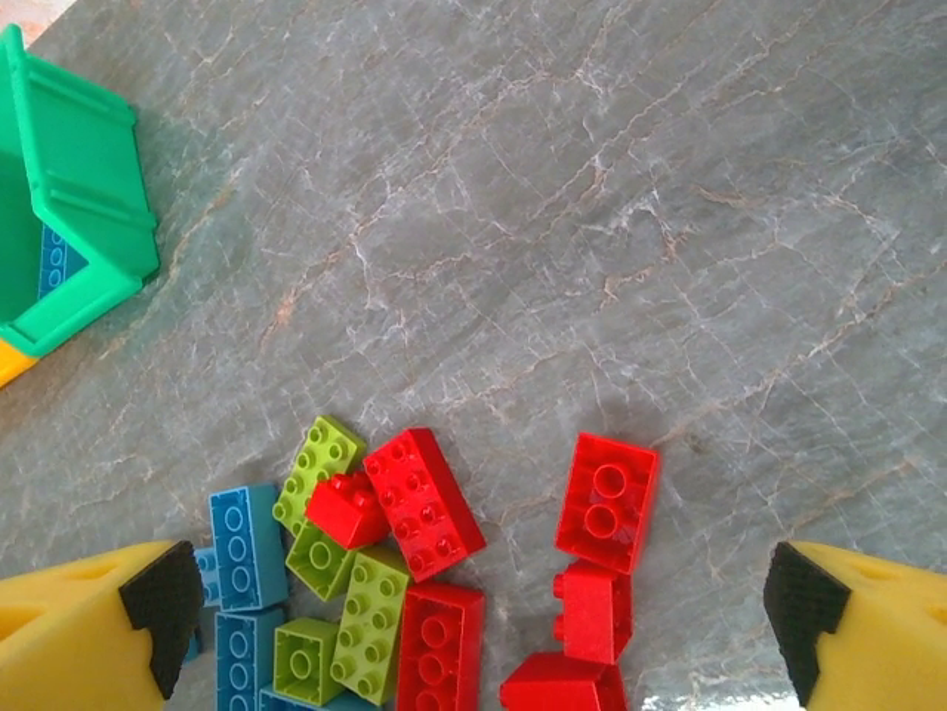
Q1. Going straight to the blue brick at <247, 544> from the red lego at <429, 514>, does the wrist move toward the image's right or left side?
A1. Left.

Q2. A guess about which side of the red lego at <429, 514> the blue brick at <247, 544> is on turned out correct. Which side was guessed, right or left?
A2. Left.

